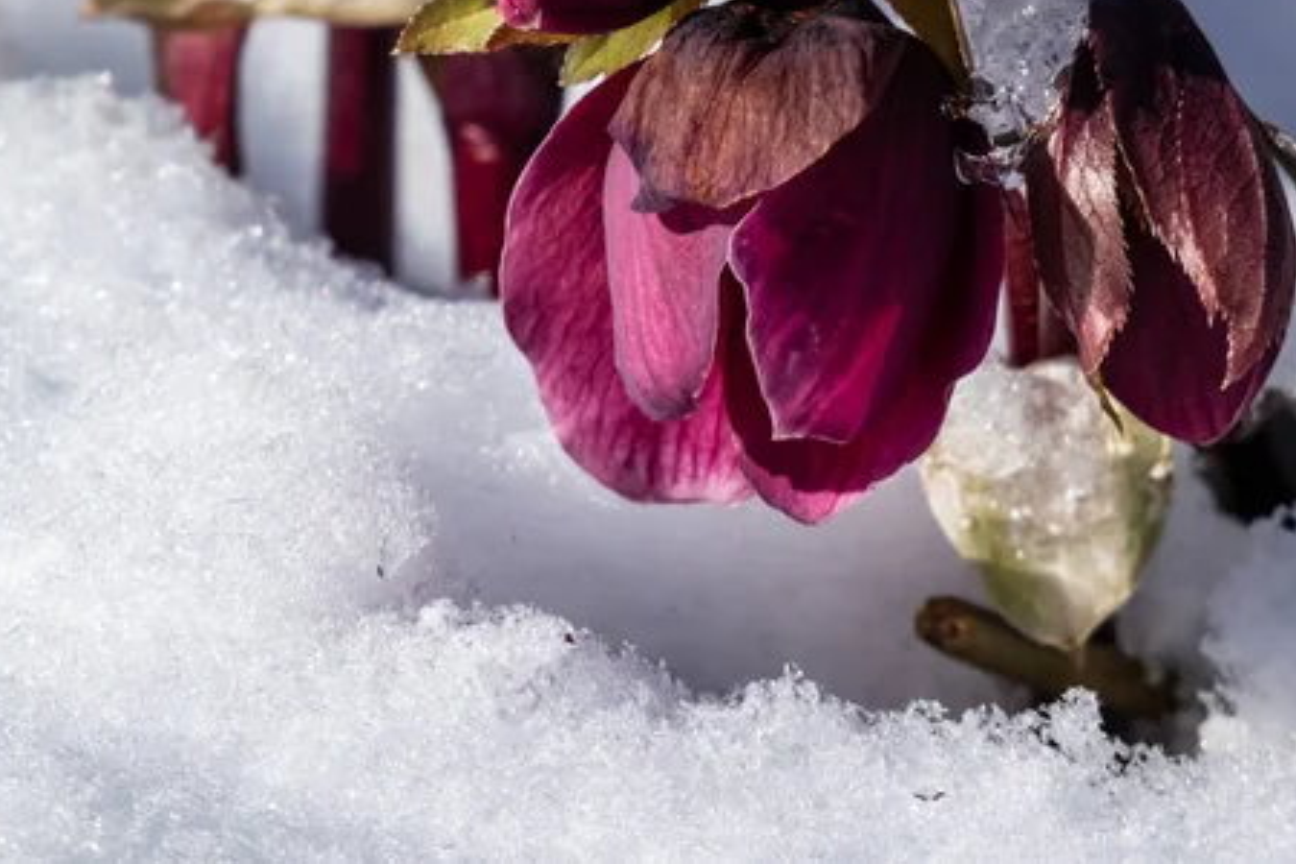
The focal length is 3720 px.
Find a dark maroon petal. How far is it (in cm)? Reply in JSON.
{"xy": [586, 326], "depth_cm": 35.9}
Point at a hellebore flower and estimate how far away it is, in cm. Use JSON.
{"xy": [756, 257], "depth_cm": 33.6}
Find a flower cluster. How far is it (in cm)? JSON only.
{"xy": [833, 139], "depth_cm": 33.5}
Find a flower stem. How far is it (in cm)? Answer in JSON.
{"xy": [485, 84], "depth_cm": 46.1}
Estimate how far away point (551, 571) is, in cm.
40.5
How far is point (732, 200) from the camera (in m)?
0.335
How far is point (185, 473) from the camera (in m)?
0.387
